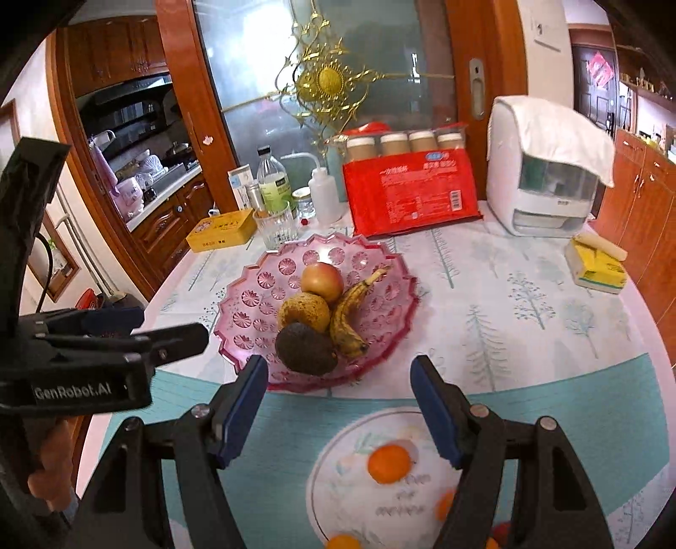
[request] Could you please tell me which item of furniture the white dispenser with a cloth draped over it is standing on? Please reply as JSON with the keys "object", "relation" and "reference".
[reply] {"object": "white dispenser", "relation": "on", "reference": "table"}
[request] Which one is less deep in the scene, the apple at (322,281) or the surface at (344,378)?
[reply] The surface at (344,378).
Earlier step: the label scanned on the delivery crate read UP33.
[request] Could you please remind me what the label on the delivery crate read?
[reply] The label on the delivery crate read UP33.
[request] Which is farther away in this picture, the spotted banana at (342,322) or the white plate at (347,490)?
[reply] The spotted banana.
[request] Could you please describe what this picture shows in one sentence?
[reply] A black gripper reaches over a dining table with a pink glass bowl of fruit, some orange fruit near the front, and various household items at the back, with a kitchen visible beyond.
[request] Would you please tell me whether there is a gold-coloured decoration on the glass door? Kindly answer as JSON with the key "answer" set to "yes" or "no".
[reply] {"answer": "yes"}
[request] If I'm looking through this camera, how far away is the dark avocado at (305,349)? Roughly is fine. Don't use digits.
[reply] Twenty-seven centimetres.
